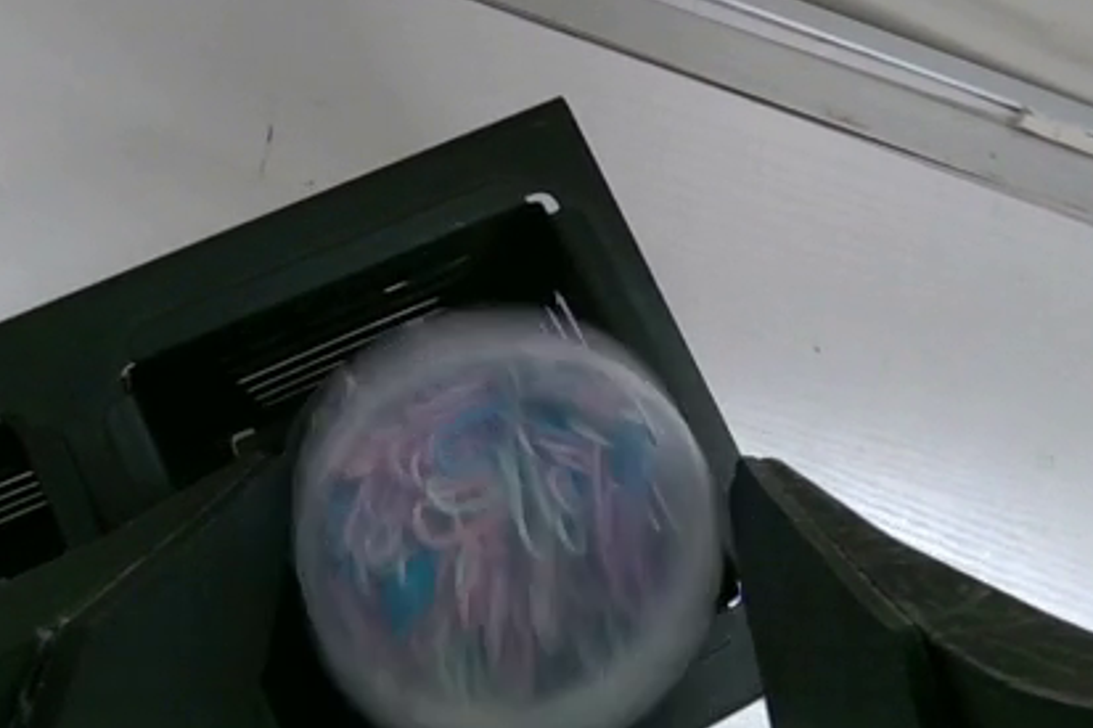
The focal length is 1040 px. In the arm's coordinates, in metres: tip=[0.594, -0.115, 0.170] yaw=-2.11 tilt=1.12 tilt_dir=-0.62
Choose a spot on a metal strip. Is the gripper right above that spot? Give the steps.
Metal strip: at (885, 46)
Spot straight below the gripper: (504, 479)
Offset right in the image ≈ 0.148 m
Offset up in the image ≈ 0.167 m
Image right, in the arm's axes = (cos(yaw), sin(yaw)) = (cos(-2.11), sin(-2.11)) = (-0.513, -0.858)
Image up, in the arm's axes = (-sin(yaw), cos(yaw)) = (0.858, -0.513)
Move = offset right × image right + offset up × image up = 0.148 × (-0.513, -0.858) + 0.167 × (0.858, -0.513) = (0.067, -0.213) m
Goal = tip + move = (0.594, -0.115) + (0.067, -0.213) = (0.661, -0.328) m
Length of the move = √(0.067² + (-0.213)²) = 0.223 m
Lined up (within 0.02 m)? 0.223 ≥ 0.02, so no
